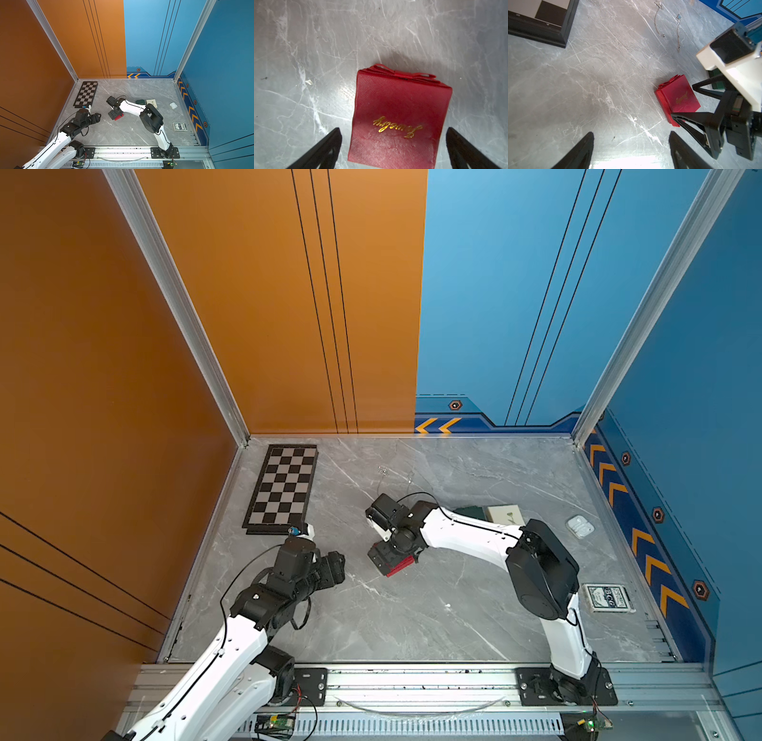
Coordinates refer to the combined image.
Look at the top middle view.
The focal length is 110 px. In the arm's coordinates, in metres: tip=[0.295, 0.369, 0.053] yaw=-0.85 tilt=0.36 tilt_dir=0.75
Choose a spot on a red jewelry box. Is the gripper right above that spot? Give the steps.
Red jewelry box: at (398, 111)
Where the gripper would land: (394, 131)
Offset right in the image ≈ 0.004 m
Offset up in the image ≈ 0.019 m
Image right, in the arm's axes = (cos(yaw), sin(yaw)) = (cos(-0.85), sin(-0.85)) = (0.660, -0.751)
Image up, in the arm's axes = (-sin(yaw), cos(yaw)) = (0.751, 0.660)
Move = offset right × image right + offset up × image up = 0.004 × (0.660, -0.751) + 0.019 × (0.751, 0.660) = (0.017, 0.010) m
Goal = tip + move = (0.295, 0.369) + (0.017, 0.010) = (0.312, 0.379) m
Length of the move = √(0.017² + 0.010²) = 0.01972 m
Lined up (within 0.02 m)? 0.01972 < 0.02, so yes
